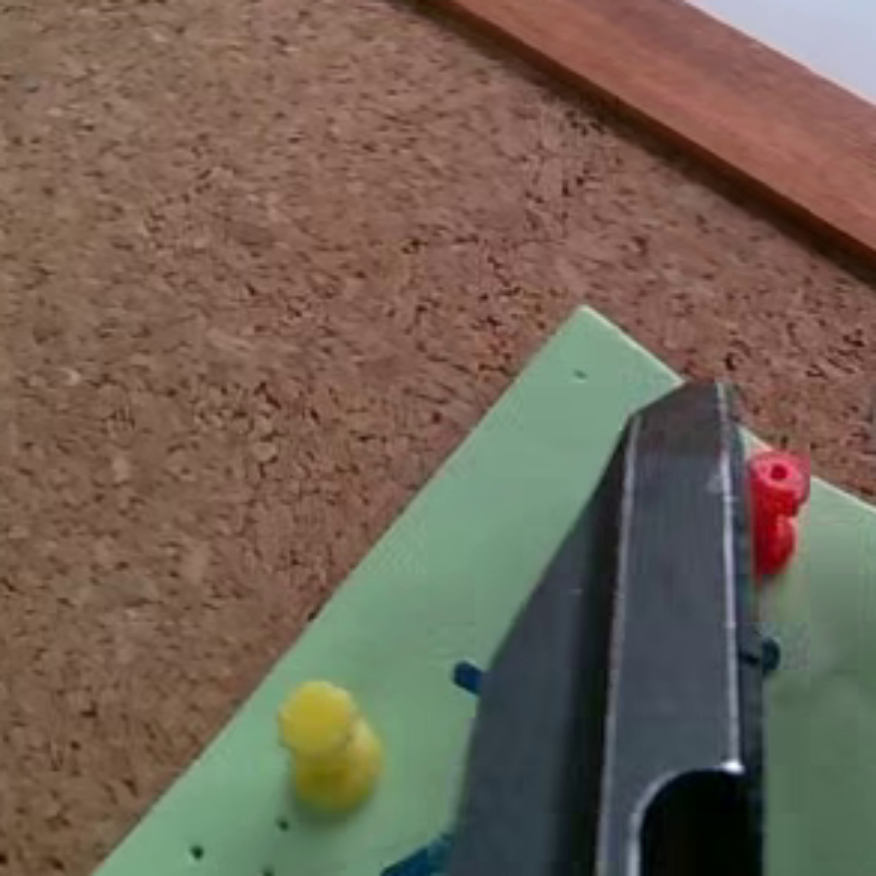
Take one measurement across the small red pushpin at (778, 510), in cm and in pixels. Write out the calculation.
Actual size ≈ 1.1 cm
Endpoints: (778, 452), (778, 572)
Size in the image = 572 - 452 = 120 px
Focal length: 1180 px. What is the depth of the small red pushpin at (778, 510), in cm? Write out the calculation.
Distance = focal length · actual size / size in the image = 1180 · 1.1 / 120 = 10.8 cm
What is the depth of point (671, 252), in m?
0.134
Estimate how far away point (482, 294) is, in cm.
13.1
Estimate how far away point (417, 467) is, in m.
0.120
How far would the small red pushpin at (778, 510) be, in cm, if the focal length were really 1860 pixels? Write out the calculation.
Distance = focal length · actual size / size in the image = 1860 · 1.1 / 120 = 17.1 cm
